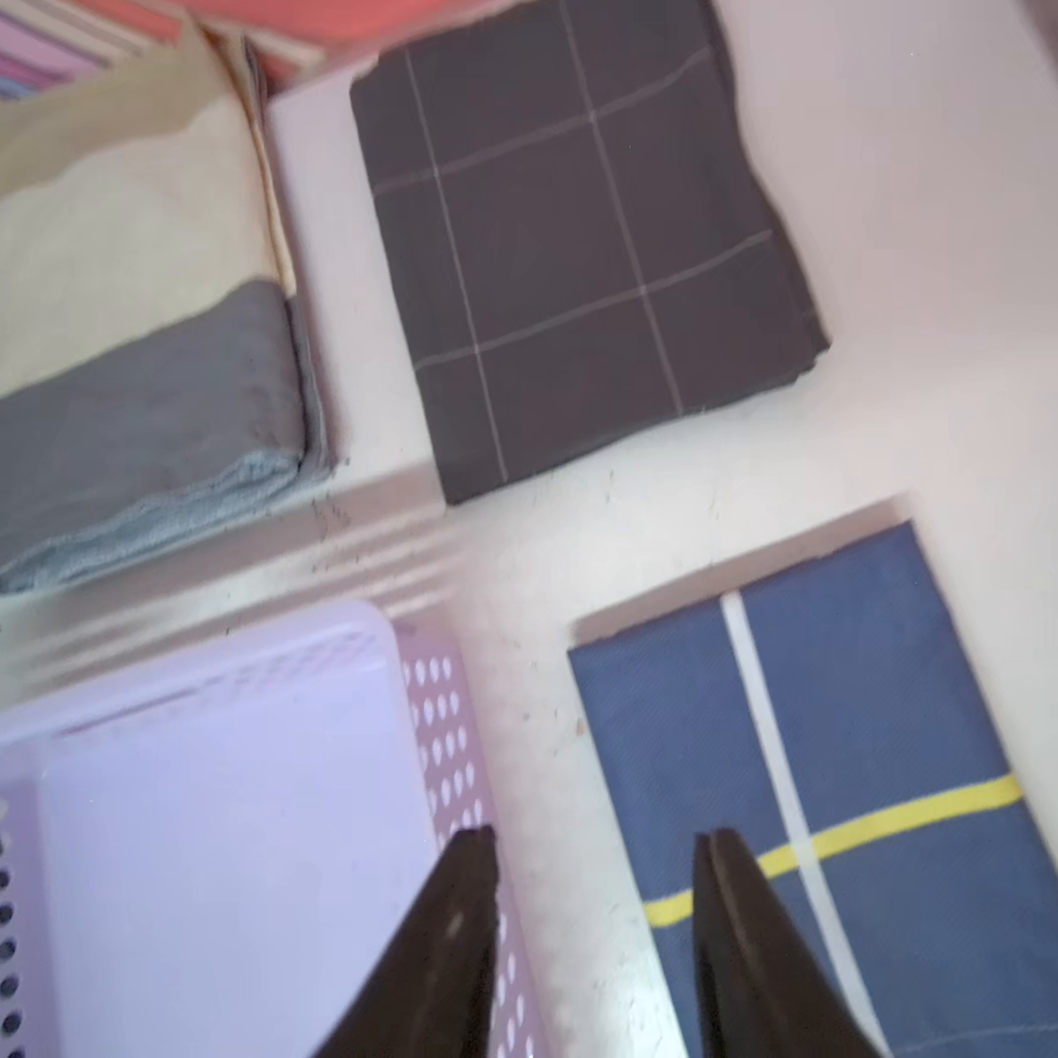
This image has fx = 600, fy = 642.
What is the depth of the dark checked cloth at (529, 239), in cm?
31.2
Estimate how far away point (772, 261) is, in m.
0.290
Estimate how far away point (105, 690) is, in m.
0.230
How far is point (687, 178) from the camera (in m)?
0.309
